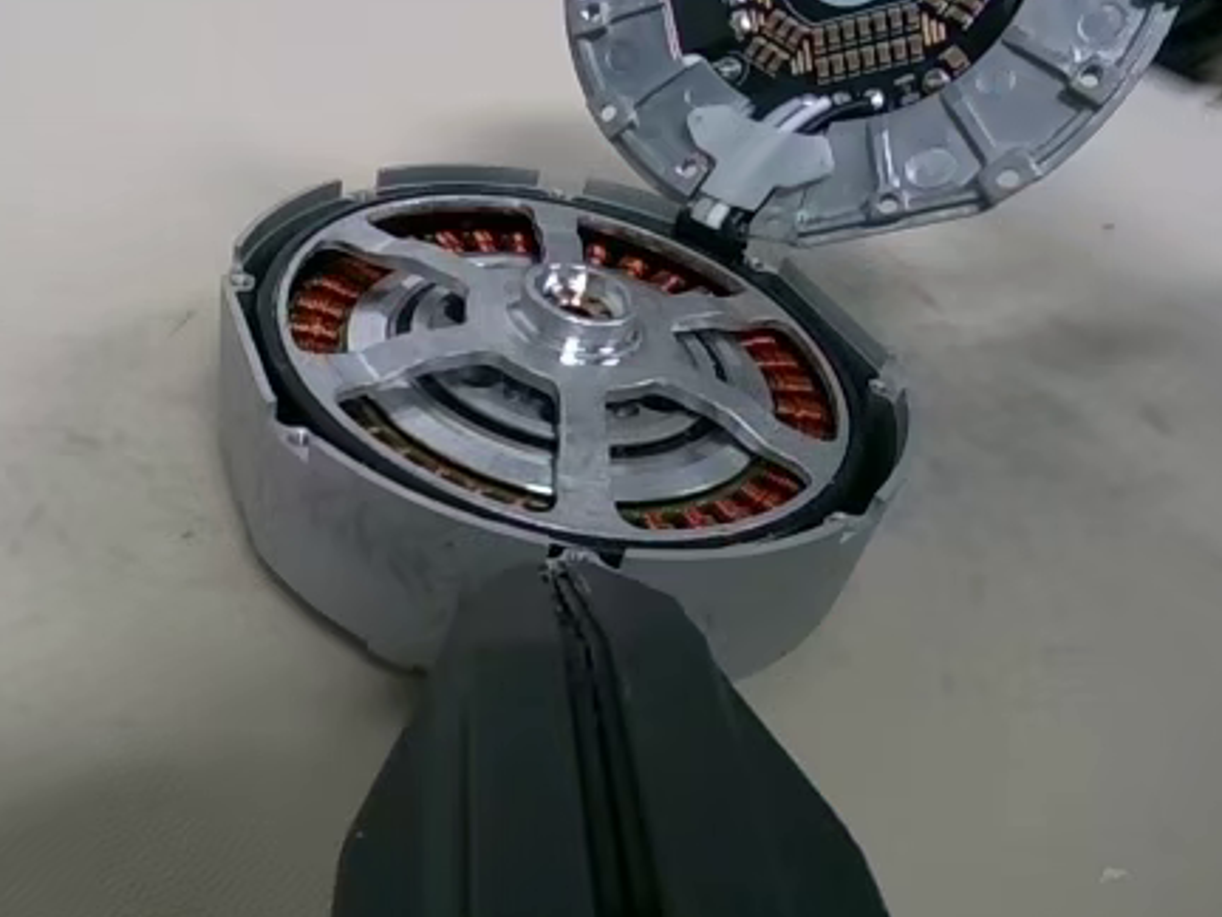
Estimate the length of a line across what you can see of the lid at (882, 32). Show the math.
Real size ≈ 7.6 cm
Edges: (569, 32), (1166, 32)
Apparent size = 1166 − 569 = 597 px
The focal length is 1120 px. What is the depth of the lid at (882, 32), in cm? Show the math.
Depth = focal length × real size / apparent size = 1120 × 7.6 / 597 = 14.3 cm
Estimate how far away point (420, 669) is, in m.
0.129
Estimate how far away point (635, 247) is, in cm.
16.1
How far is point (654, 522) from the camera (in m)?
0.121
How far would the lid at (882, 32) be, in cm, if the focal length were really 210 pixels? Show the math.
Depth = focal length × real size / apparent size = 210 × 7.6 / 597 = 2.7 cm
